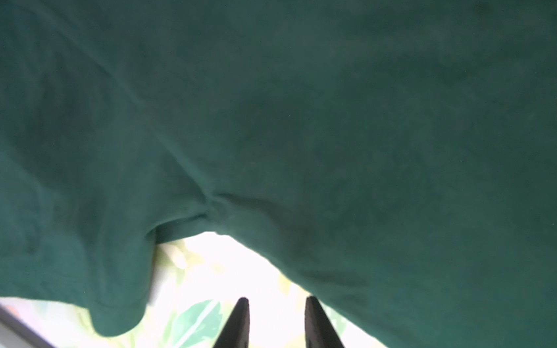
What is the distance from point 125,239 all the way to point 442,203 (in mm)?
180

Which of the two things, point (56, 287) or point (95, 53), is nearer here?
point (95, 53)

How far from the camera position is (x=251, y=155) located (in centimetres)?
12.1

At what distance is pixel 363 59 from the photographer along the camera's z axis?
106mm

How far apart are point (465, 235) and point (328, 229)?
6.9 centimetres

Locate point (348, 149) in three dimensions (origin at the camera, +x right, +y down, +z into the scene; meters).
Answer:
(0.036, -0.011, 0.114)

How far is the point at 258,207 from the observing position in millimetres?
127

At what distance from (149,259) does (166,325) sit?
0.050 metres

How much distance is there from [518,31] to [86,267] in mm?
261

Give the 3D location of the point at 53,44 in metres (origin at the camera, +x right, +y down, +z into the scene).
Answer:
(-0.122, -0.065, 0.120)

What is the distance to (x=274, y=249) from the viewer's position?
131 mm

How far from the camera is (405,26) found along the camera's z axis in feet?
0.333

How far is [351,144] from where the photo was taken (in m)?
0.113

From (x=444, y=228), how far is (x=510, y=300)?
51 millimetres

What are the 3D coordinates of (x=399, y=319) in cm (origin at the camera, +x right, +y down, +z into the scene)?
(7.0, 7.9, 12.7)

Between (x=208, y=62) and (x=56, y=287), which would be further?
(x=56, y=287)

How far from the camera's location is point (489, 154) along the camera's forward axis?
0.348 ft

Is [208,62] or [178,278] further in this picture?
[178,278]

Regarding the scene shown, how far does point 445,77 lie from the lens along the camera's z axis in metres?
0.103

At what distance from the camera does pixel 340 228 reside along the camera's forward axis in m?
0.122

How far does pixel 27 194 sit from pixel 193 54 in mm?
137
